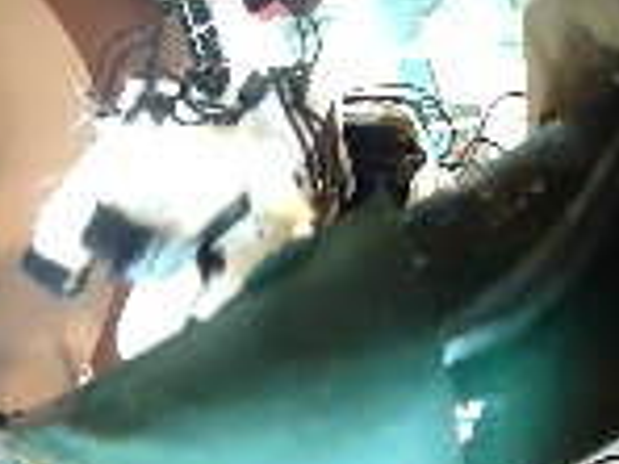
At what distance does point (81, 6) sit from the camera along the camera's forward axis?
133.7 cm

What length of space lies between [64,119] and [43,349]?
398 mm

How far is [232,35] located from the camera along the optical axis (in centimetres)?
276.2

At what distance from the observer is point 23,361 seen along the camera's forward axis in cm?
27.3

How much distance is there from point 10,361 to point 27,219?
210 millimetres

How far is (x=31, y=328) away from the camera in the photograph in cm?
29.9

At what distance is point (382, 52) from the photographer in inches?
144.25

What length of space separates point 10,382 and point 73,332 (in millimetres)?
132

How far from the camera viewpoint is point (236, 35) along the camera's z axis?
276.3 cm

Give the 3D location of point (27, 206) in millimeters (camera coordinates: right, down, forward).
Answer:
(-396, -53, 331)

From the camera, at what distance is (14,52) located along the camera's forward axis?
322 mm

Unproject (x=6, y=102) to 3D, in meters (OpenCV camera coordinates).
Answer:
(-0.423, -0.222, 0.308)

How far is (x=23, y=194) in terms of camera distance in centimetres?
32.6

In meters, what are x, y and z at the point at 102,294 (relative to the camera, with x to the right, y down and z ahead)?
(-0.354, 0.104, 0.453)

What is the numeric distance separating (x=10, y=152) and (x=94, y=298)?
0.278 meters

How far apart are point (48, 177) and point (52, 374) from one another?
0.314 m

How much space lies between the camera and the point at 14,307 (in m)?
0.282
